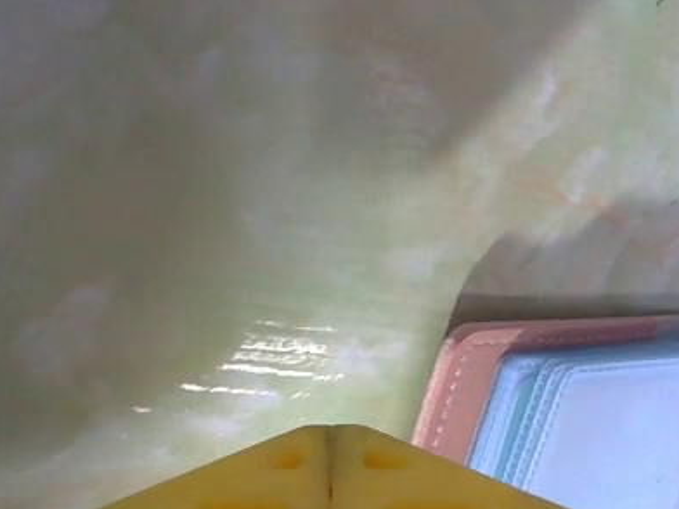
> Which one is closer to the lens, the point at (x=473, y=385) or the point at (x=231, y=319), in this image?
The point at (x=231, y=319)
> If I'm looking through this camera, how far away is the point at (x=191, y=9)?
About 8.2 centimetres
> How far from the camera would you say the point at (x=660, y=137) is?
About 13.4 centimetres
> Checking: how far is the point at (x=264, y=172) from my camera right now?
About 9.6 centimetres
